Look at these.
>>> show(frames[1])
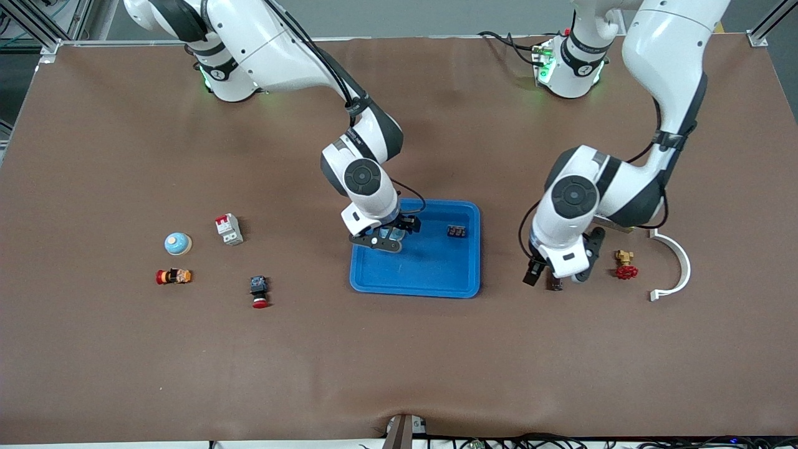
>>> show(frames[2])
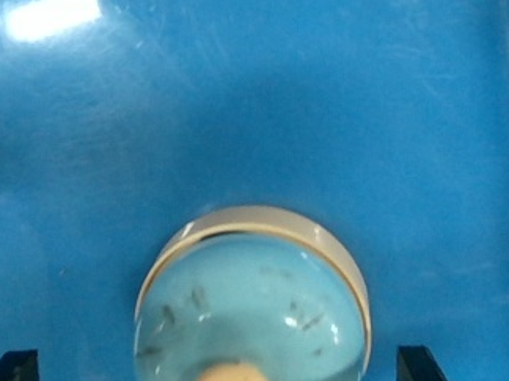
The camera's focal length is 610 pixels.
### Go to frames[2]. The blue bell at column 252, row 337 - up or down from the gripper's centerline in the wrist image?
Up.

